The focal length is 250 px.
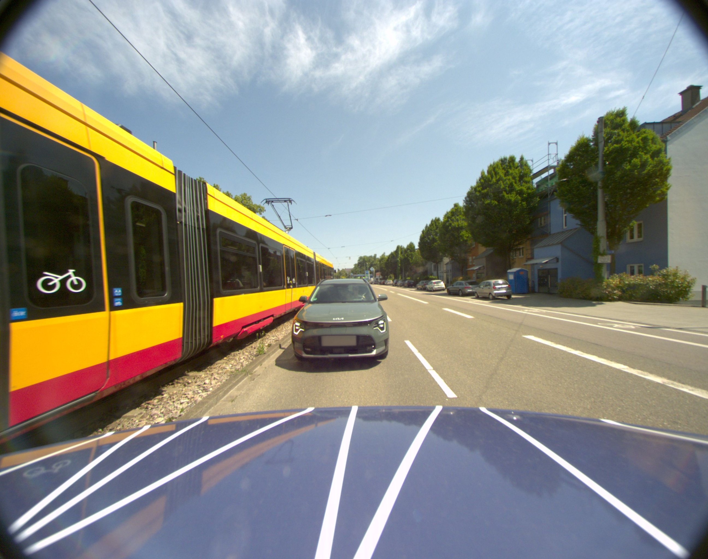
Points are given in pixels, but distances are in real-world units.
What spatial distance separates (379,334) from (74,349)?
11.9 ft

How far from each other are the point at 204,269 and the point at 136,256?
125 centimetres

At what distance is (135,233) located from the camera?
3305 millimetres

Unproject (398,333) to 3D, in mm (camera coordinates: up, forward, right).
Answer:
(-1552, 7588, 1328)

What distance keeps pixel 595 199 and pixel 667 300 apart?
22.9ft

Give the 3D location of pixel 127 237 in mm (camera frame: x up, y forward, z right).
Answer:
(570, 3187, -2918)

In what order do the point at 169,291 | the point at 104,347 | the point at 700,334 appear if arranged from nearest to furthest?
the point at 104,347, the point at 169,291, the point at 700,334

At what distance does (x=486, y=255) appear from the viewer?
29881mm

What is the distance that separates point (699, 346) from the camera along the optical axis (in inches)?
230

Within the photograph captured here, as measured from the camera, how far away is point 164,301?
3483 millimetres

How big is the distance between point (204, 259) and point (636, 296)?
20791mm

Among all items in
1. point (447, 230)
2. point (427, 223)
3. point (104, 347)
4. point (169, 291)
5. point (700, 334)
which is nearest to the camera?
point (104, 347)

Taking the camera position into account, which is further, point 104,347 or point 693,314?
point 693,314

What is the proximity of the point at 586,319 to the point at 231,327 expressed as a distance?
514 inches

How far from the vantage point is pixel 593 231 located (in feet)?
52.3

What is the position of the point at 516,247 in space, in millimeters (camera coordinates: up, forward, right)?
(3502, 25198, 16351)

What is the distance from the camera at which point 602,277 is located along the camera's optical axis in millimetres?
18095

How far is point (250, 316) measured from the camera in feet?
19.8

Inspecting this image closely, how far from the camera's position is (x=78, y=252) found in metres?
2.37

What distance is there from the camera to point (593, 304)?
14006 millimetres

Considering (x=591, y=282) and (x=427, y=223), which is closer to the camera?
(x=591, y=282)

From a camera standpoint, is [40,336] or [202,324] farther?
[202,324]

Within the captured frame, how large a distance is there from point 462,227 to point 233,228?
35.1m
